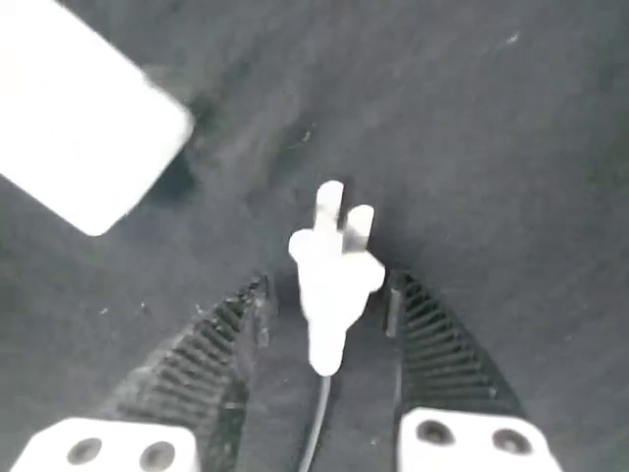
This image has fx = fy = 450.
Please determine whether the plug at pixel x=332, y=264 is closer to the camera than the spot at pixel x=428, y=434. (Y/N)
N
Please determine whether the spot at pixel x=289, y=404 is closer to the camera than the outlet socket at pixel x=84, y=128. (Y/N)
N
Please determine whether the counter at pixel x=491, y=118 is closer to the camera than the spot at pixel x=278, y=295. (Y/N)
Y
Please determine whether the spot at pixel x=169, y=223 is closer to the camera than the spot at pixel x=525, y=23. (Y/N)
N
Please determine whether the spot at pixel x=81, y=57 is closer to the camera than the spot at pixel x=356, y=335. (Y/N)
Y
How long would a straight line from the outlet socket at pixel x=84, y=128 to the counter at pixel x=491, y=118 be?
~3.4 inches
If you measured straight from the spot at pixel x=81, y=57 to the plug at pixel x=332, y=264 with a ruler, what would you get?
~2.8 inches
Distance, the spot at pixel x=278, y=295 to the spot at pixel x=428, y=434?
~2.3 inches
